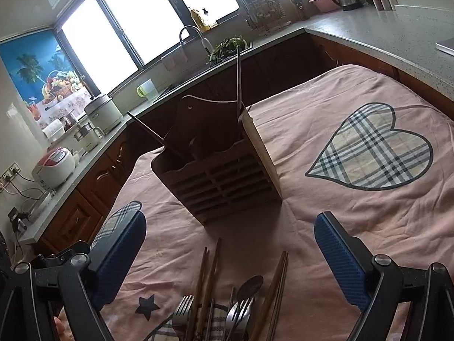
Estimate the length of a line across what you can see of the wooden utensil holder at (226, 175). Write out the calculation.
Real size ≈ 18.8 cm
Opposite edges: (192, 96), (227, 214)
Size in the image = sqrt((227 - 192)^2 + (214 - 96)^2) = 123 px
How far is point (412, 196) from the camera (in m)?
0.20
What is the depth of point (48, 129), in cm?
148.4
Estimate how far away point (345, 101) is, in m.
0.44
